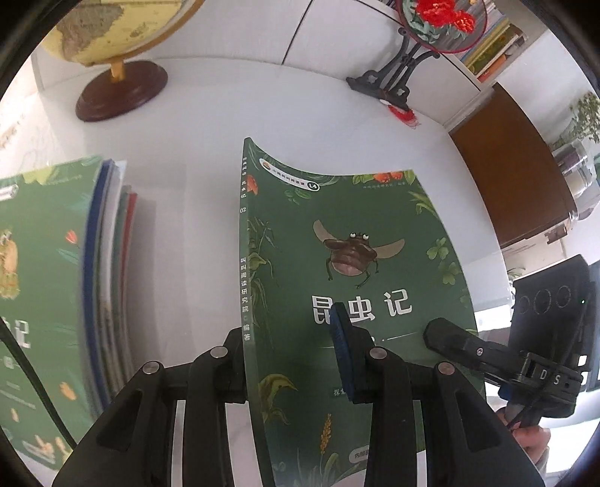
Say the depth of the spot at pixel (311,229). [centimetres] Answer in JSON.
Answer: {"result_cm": 15.4}
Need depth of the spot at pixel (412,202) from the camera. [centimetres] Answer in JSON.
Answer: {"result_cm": 18.8}
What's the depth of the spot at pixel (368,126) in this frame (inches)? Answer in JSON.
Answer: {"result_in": 12.3}
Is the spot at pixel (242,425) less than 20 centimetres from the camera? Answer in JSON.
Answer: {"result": true}
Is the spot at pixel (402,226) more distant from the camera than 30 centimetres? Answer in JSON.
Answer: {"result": false}
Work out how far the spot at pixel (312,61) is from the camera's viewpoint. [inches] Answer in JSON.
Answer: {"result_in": 12.2}
